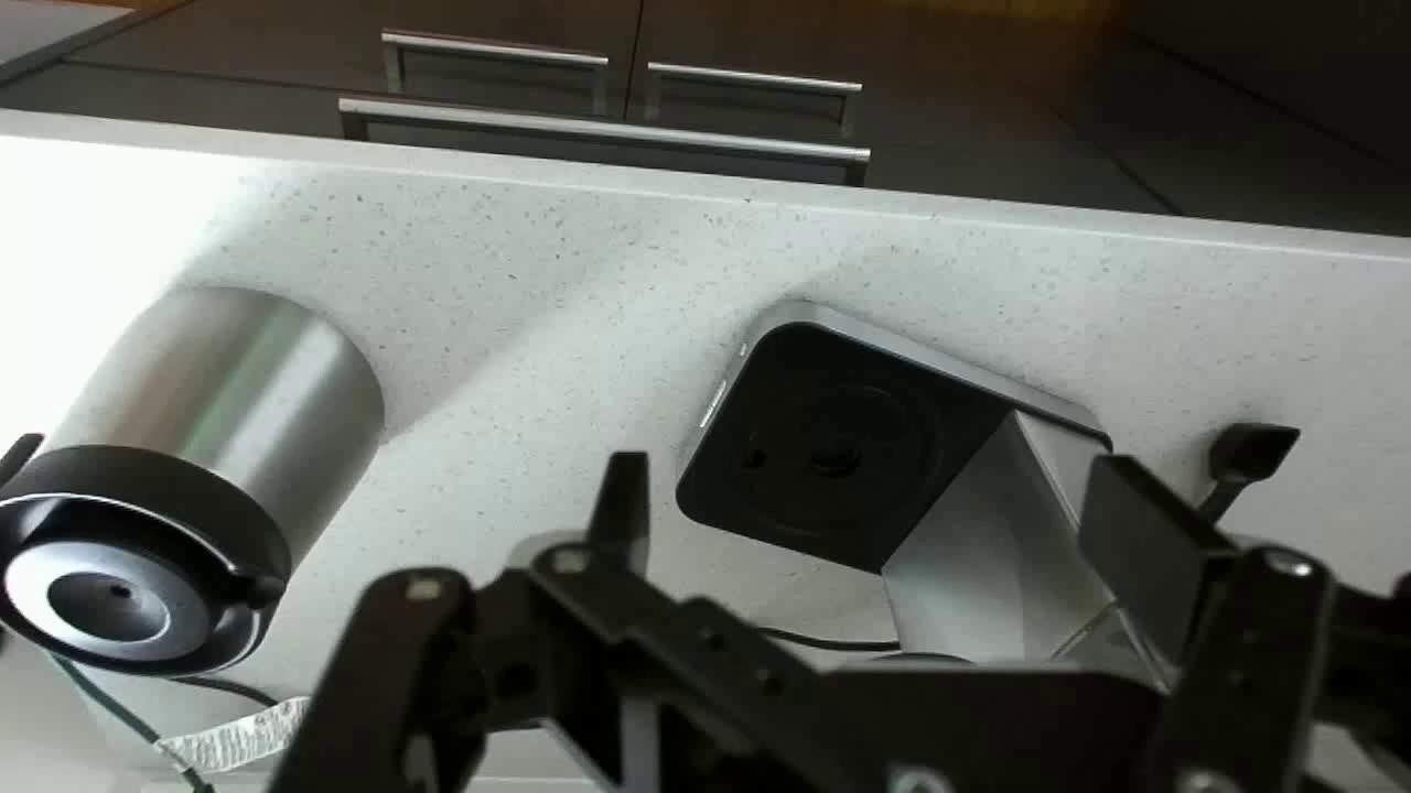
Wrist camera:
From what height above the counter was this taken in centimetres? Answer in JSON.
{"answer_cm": 43}
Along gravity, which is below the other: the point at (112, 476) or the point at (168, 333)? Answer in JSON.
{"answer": "point at (168, 333)"}
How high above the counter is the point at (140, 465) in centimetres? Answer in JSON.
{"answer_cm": 15}
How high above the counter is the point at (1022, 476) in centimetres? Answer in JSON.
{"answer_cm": 8}
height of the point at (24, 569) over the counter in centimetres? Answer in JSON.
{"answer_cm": 18}
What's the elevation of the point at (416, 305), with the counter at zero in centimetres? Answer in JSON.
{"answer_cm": 0}
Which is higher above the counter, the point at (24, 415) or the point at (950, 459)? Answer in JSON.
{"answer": "point at (950, 459)"}
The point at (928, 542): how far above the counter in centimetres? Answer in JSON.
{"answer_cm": 5}
